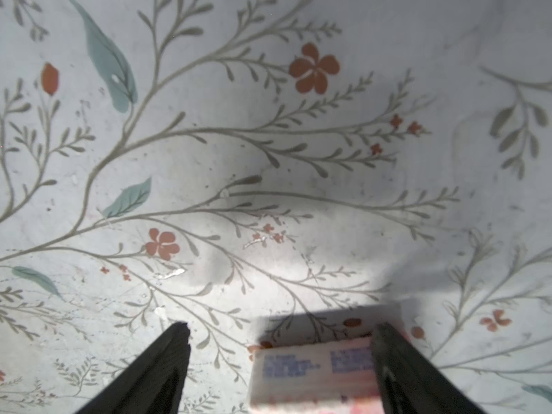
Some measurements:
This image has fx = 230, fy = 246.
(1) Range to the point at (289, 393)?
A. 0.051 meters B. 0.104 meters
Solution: B. 0.104 meters
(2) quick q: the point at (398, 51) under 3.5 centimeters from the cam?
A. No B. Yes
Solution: A. No
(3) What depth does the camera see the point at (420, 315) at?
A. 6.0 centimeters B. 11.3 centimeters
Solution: B. 11.3 centimeters
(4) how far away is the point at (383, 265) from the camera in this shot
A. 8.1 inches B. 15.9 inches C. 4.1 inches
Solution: C. 4.1 inches
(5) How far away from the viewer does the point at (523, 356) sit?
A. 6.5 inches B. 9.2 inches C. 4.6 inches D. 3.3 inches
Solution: C. 4.6 inches
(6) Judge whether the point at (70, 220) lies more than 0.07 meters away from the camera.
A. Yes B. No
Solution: A. Yes
